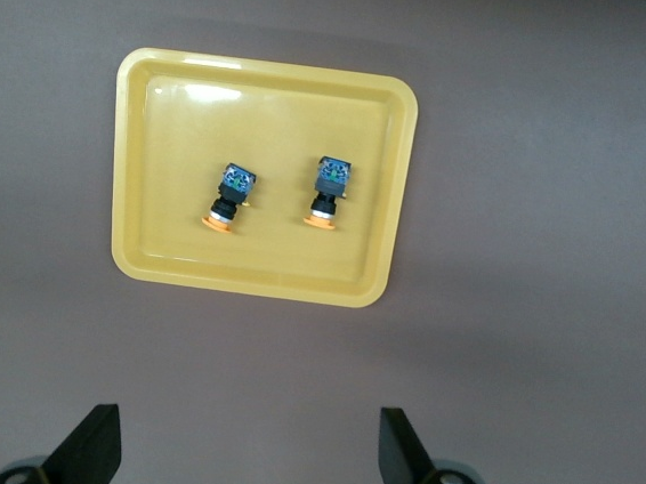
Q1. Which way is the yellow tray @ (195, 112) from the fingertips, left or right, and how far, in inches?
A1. 3.5 in to the left

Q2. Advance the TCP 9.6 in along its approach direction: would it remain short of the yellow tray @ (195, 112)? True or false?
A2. True

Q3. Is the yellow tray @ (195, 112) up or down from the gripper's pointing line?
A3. Up

